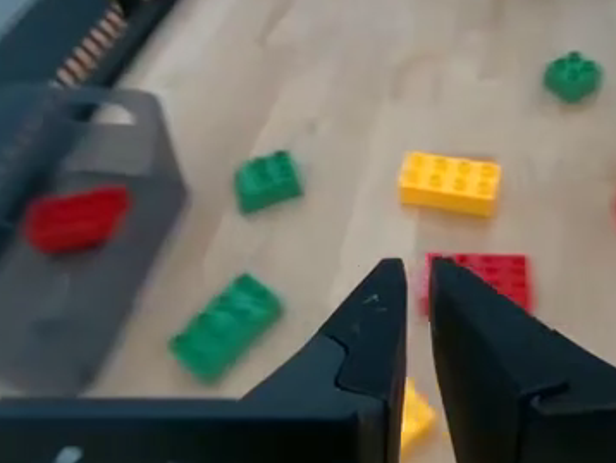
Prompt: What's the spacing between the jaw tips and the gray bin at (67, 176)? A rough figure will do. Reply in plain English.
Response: From the fingertips, the distance to the gray bin at (67, 176) comes to 42 cm.

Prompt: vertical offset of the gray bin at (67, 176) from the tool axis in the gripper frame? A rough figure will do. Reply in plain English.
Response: For the arm to point straight at the gray bin at (67, 176), its up/down shift in the gripper's own frame is 8 cm down.

